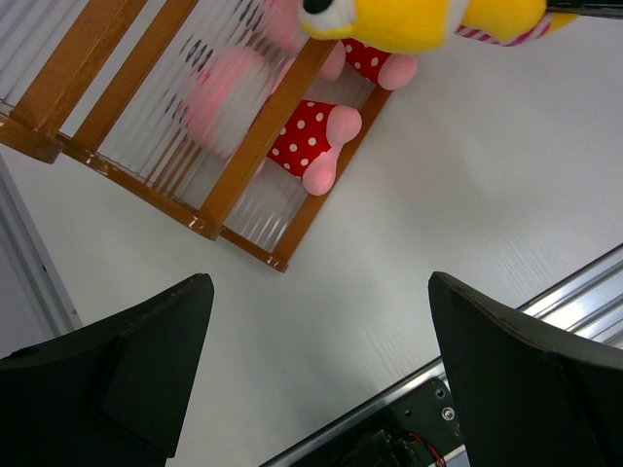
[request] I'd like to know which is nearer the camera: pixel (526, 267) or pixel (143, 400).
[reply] Pixel (143, 400).
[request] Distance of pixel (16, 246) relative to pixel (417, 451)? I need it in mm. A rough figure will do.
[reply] 541 mm.
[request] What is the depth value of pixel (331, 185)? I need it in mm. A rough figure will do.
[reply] 395 mm.
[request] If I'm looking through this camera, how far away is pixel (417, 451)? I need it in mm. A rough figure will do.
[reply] 397 mm.
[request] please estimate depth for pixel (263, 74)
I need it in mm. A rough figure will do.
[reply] 369 mm.
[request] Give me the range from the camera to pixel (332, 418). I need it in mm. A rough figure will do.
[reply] 417 mm.
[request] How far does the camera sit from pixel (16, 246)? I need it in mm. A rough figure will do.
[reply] 480 mm.
